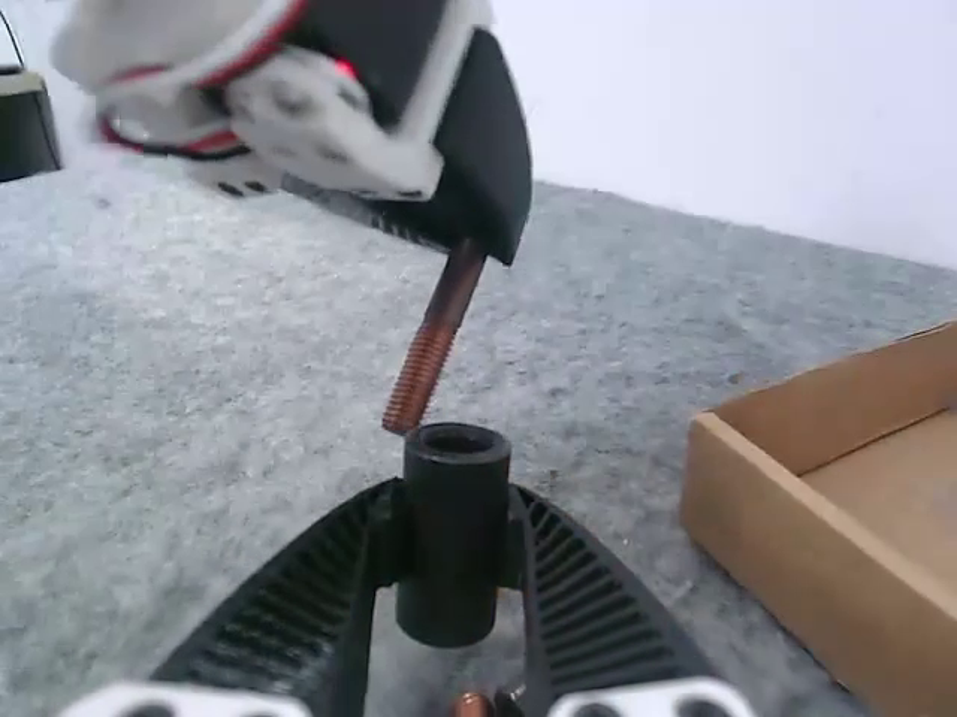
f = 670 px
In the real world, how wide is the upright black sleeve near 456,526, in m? 0.017
